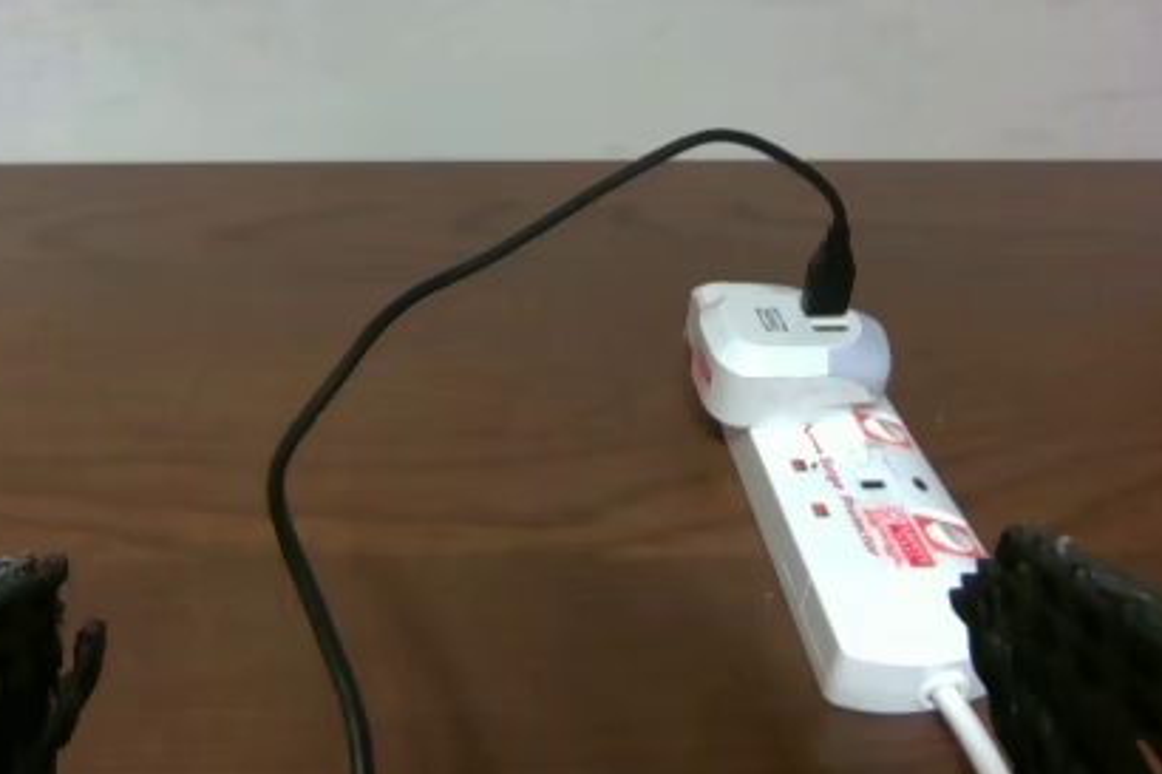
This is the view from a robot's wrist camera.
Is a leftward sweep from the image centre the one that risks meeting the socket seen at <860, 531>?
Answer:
no
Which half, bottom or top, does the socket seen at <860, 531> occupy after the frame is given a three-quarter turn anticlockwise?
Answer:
bottom
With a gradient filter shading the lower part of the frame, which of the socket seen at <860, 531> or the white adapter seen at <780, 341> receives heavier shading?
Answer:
the socket
